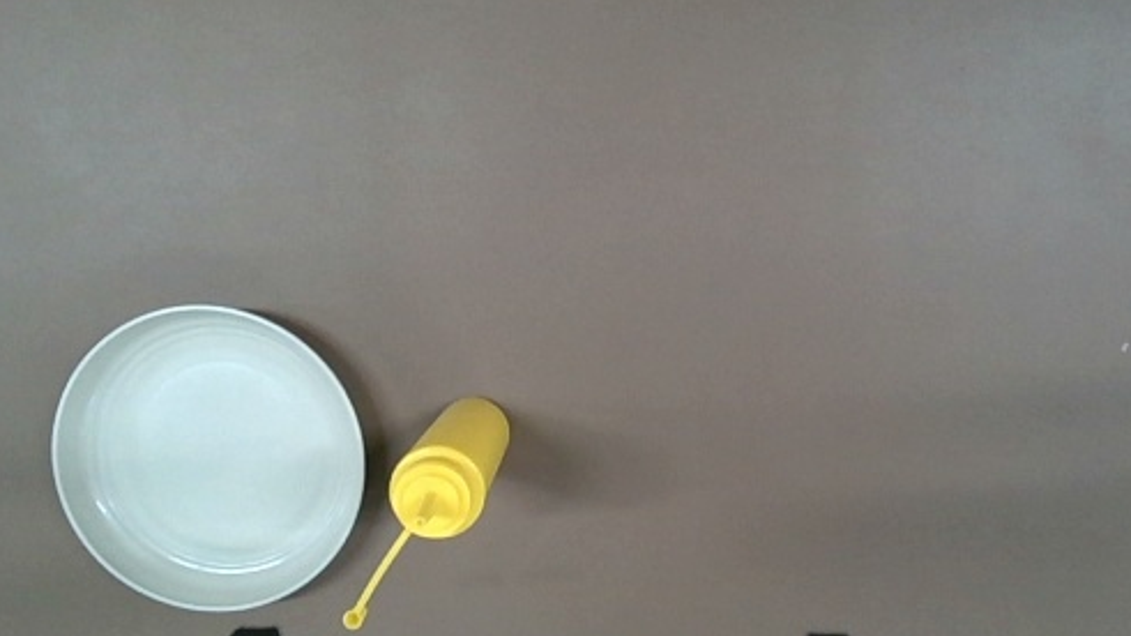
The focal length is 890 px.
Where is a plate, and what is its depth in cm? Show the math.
Pixel: (206, 441)
Edge pixels: (54, 458), (362, 458)
Size in the image = 362 - 54 = 308 px
Physical size ~ 19.6 cm
Depth = focal length * physical size / size in the image = 890 * 19.6 / 308 = 56.6 cm
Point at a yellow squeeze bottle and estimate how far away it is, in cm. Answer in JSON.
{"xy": [443, 480], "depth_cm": 43.4}
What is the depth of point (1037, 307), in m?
0.570
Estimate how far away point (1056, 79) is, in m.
0.553
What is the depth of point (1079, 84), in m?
0.553
